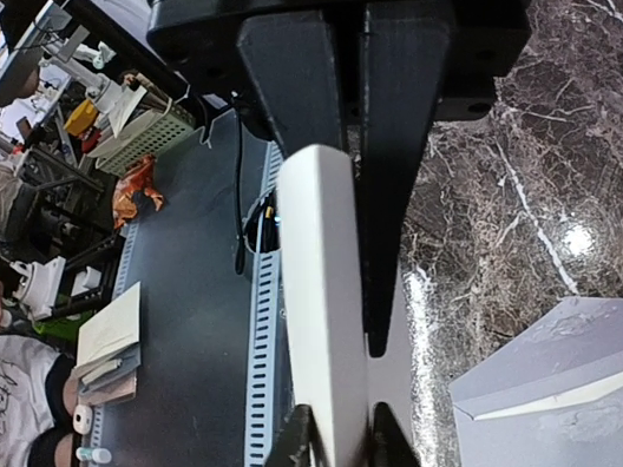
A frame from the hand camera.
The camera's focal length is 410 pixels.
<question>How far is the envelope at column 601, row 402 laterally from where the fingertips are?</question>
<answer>18.9 cm to the right to line up with the envelope at column 601, row 402.</answer>
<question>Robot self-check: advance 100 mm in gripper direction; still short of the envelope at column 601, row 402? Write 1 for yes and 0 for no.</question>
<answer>0</answer>
